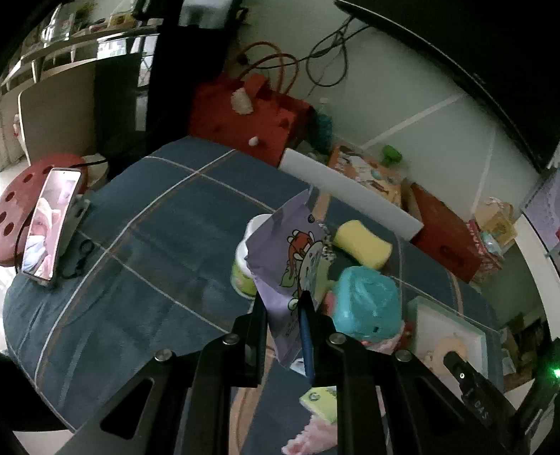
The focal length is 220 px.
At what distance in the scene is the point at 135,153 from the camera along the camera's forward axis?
1.642ft

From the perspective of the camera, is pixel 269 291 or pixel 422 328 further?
pixel 422 328

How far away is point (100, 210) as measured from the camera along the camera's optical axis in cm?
25.2

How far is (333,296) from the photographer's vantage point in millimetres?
243

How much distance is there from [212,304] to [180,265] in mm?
65

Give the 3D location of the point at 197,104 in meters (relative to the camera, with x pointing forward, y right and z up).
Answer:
(0.481, -0.213, 0.327)

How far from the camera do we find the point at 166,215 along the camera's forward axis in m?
0.291

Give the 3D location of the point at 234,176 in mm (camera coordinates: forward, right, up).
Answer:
(406, -87, 98)

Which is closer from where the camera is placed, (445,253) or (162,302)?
(162,302)

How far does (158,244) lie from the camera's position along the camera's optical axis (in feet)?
0.846

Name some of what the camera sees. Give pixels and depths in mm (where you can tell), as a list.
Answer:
- stand [72,224]
- purple cartoon-printed packet [286,260]: 99 mm

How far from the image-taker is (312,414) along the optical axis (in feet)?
0.569

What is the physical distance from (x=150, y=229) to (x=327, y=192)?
0.398m

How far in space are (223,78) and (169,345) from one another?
58.4 centimetres

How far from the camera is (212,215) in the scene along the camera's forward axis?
0.322 m

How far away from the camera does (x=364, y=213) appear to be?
20.35 inches

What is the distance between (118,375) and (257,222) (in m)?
0.223

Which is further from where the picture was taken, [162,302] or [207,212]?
[207,212]
